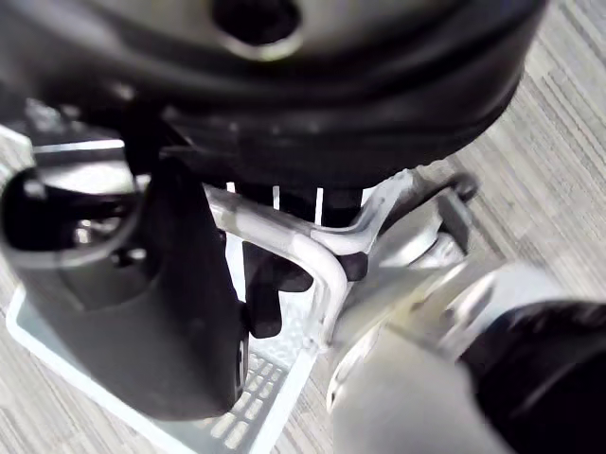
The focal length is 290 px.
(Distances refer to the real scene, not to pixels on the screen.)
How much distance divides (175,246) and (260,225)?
3.5cm

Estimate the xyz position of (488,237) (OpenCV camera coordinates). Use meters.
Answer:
(0.375, 0.014, 0.596)

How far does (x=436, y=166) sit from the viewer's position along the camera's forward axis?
0.60 meters

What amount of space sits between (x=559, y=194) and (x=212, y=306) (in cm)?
71.4

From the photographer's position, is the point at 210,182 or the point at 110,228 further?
the point at 210,182

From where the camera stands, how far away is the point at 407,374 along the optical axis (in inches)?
7.85

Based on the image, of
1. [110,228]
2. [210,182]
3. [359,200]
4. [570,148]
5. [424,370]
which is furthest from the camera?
[570,148]

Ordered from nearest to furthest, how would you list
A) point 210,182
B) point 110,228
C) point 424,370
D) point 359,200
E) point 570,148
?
point 110,228 → point 210,182 → point 359,200 → point 424,370 → point 570,148

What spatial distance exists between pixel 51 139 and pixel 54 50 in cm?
1.3

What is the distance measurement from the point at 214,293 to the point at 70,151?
0.04 metres

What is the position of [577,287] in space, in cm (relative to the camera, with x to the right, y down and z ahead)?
(54.0, 11.3, 56.8)

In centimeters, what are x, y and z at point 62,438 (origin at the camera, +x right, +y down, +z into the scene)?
(-64.3, 54.2, 72.5)

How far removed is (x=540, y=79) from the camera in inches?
21.12

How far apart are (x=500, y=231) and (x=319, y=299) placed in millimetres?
619

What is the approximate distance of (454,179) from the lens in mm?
593

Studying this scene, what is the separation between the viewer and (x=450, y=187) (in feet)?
1.91

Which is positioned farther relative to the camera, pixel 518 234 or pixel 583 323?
pixel 518 234

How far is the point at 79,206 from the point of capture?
45mm

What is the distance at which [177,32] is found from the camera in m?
0.04

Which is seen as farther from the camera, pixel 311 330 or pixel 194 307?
pixel 311 330

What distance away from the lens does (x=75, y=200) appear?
4.4 centimetres

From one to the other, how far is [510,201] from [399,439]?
1.856 ft

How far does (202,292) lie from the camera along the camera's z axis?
0.06m
